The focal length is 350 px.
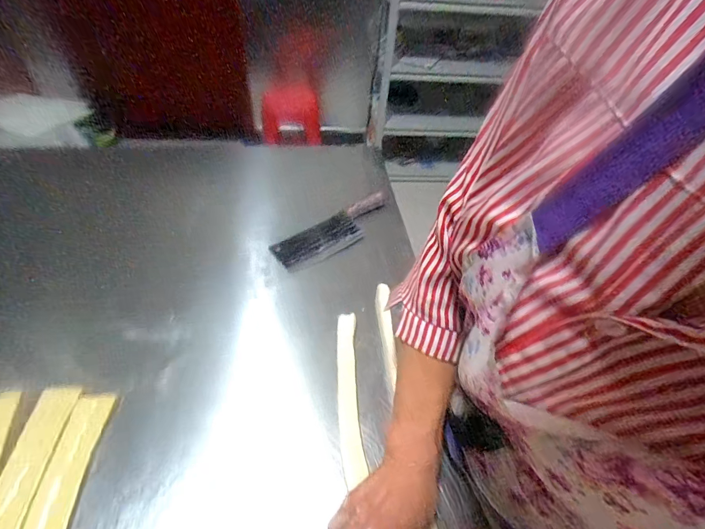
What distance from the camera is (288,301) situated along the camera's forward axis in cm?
60.8

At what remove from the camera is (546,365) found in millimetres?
195

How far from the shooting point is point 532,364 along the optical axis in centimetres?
20.1

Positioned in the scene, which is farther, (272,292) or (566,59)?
(272,292)

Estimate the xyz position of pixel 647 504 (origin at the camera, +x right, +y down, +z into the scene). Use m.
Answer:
(0.137, 0.111, 0.162)

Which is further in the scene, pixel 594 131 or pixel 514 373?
pixel 514 373

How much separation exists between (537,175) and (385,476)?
11.88 inches

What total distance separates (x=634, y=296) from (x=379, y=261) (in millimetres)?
533

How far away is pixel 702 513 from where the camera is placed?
0.484 feet

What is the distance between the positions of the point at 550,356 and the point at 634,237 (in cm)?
7.4

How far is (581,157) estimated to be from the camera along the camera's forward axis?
188 millimetres

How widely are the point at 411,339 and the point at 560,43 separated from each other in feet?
0.844

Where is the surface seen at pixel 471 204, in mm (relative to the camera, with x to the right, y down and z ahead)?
(89, -45, 260)

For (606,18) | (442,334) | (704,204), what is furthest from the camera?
(442,334)

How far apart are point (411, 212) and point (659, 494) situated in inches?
25.96

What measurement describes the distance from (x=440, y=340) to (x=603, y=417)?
0.553 ft

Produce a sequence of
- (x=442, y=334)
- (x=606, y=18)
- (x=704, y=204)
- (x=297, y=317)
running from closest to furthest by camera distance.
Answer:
(x=704, y=204)
(x=606, y=18)
(x=442, y=334)
(x=297, y=317)

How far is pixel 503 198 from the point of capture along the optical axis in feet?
0.730

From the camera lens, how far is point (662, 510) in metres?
0.158

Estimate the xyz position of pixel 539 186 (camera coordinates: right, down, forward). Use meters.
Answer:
(0.111, -0.046, 0.207)

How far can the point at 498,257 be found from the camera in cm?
22.8

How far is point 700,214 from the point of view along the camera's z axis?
14.2 centimetres

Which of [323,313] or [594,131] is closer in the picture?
[594,131]
